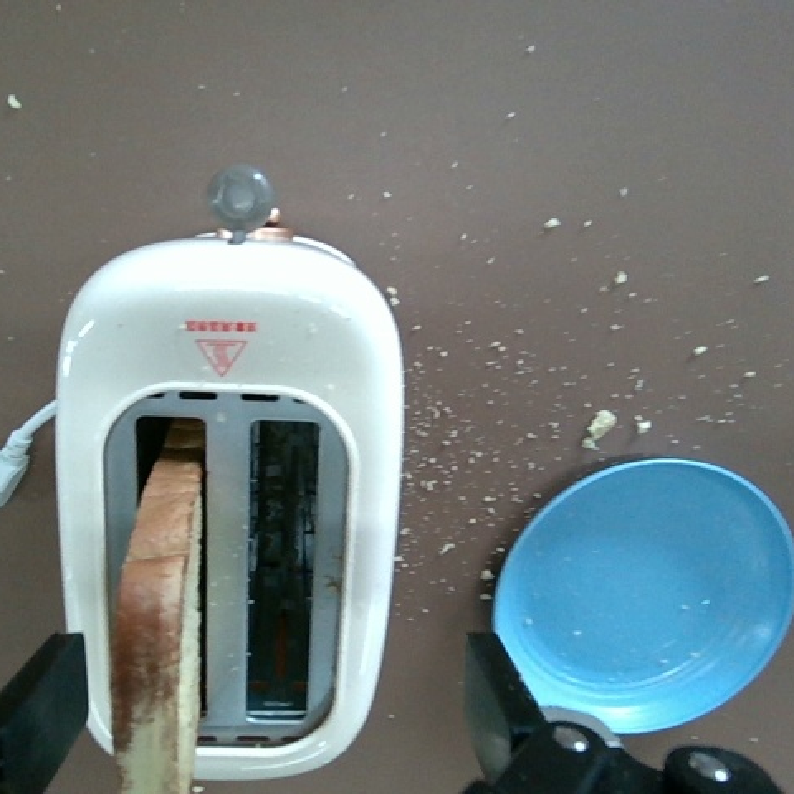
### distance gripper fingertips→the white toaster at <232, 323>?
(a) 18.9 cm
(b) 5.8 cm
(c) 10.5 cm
c

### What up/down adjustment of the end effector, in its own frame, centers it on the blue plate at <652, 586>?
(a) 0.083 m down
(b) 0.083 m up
a

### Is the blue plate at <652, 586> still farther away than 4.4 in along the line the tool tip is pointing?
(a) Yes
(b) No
a

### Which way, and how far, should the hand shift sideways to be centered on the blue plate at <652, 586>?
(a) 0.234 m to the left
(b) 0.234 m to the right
b

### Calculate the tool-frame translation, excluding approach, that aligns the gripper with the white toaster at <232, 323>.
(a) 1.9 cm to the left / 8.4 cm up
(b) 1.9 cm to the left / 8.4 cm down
a

